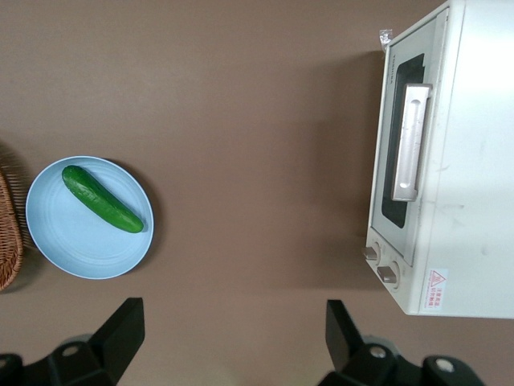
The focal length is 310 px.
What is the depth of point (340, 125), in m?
0.54
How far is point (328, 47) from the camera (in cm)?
51.1
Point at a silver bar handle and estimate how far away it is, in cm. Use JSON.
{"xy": [410, 142], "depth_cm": 35.4}
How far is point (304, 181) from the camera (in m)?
0.56
